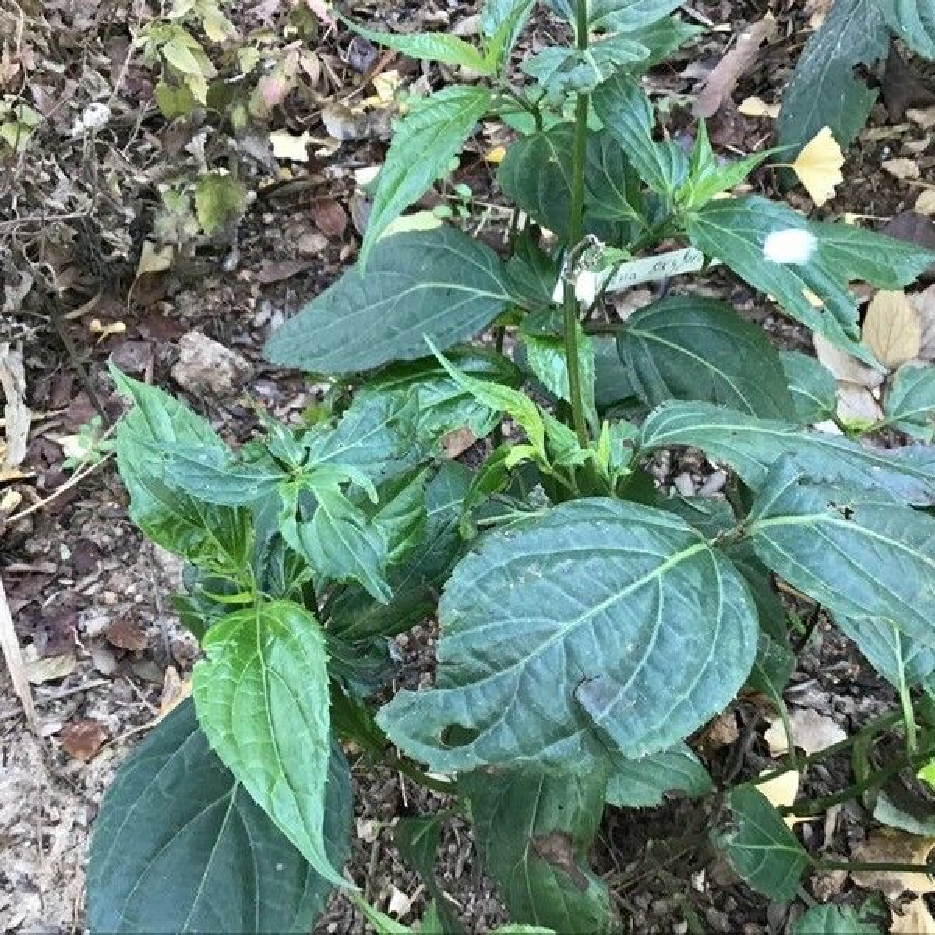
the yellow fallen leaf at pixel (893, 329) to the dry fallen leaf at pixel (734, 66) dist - 32.0cm
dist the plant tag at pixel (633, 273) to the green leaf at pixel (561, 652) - 35.3cm
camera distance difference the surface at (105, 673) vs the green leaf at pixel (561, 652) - 39.0cm
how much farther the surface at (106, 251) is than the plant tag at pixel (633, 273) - 27.0cm
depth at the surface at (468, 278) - 106.8cm
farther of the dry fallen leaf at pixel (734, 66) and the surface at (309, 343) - the dry fallen leaf at pixel (734, 66)
